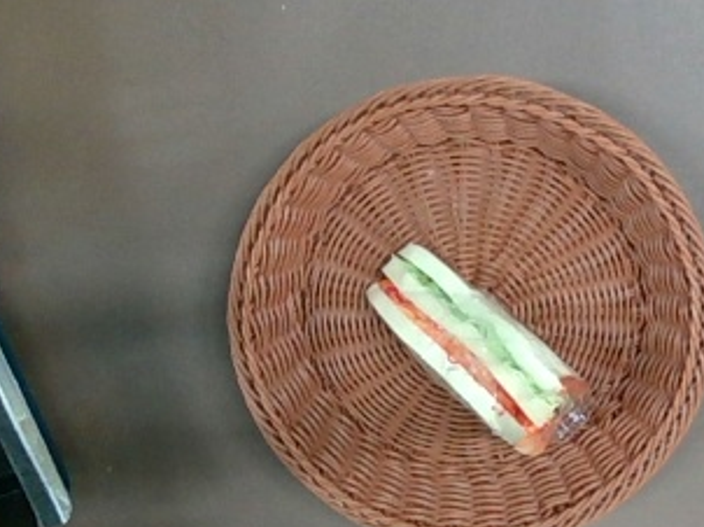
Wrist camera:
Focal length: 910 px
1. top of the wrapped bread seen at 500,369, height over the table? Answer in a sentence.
It reaches 5.0 inches.
